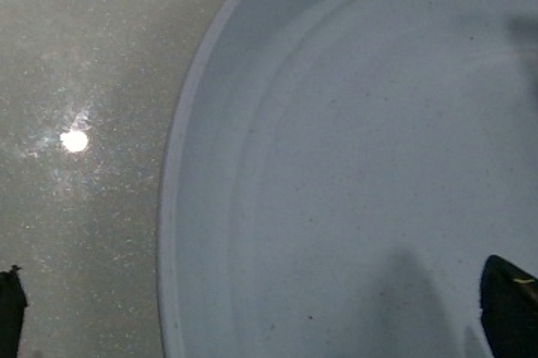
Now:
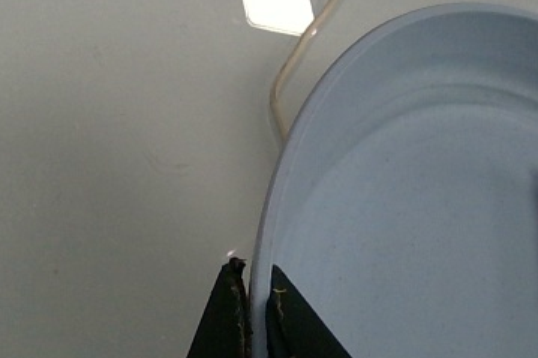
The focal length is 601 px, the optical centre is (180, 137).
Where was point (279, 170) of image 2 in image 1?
moved
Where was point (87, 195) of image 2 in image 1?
out of view
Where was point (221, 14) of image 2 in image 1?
out of view
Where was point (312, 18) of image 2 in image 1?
out of view
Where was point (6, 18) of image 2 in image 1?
out of view
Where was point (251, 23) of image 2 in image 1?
out of view
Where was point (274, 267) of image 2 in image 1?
on the gripper
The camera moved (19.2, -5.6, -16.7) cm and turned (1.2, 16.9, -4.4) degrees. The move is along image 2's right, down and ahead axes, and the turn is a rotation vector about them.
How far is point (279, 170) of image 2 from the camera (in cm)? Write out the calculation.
Match in image 1: it moved, so can't triangulate
Estimated depth ≈ 10.1 cm
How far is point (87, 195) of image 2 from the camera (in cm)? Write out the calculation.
Match in image 1: out of view, so can't triangulate
Estimated depth ≈ 38.5 cm
